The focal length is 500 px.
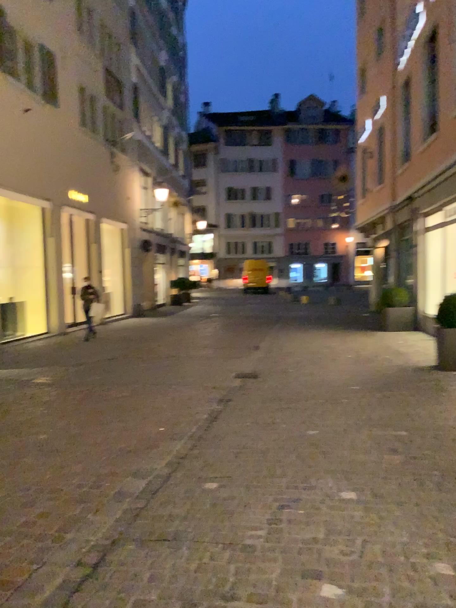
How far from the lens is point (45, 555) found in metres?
2.52

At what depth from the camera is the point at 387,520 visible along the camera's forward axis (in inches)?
107

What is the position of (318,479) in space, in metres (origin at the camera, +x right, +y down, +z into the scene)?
(0.60, 1.20, 3.31)

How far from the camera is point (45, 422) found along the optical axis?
187 inches

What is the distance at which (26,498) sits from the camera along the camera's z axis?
316 cm

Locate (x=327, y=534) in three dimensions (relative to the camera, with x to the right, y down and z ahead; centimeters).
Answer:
(52, 123, 260)

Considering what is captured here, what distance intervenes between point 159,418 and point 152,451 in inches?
36.6

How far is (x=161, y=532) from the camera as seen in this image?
107 inches

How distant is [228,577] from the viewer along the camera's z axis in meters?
2.26

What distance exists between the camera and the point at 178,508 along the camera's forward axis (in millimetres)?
3006

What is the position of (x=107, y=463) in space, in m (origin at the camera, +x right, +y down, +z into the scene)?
(-0.90, 1.24, 3.76)

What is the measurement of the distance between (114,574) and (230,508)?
0.84 metres

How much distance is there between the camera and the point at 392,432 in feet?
13.6

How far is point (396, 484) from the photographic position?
3.16 metres

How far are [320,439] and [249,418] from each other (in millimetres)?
932
